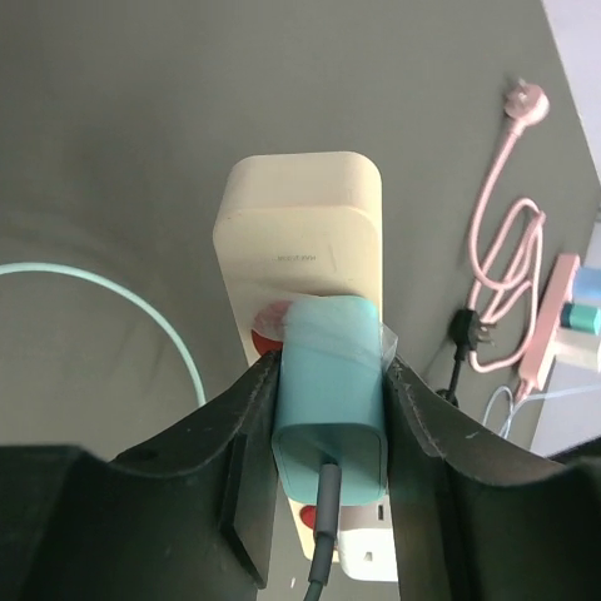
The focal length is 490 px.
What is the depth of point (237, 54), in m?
0.237
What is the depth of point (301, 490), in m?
0.131
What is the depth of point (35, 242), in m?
0.187
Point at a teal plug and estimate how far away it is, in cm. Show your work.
Pixel: (329, 410)
Opposite edges: (329, 297), (329, 462)
Span in the image = 462 - 297 = 165 px
True span ≈ 4.3 cm
Depth = focal length × true span / span in the image = 490 × 4.3 / 165 = 12.8 cm
